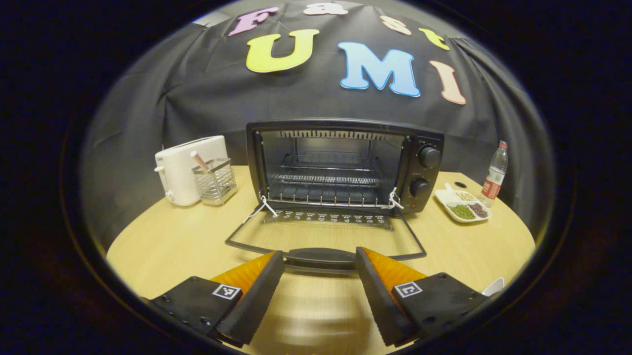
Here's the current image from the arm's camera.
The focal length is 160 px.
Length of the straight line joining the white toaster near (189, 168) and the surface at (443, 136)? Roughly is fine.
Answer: Roughly 22 inches
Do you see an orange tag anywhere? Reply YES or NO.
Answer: NO
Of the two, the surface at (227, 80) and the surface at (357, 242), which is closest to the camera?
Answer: The surface at (357, 242)
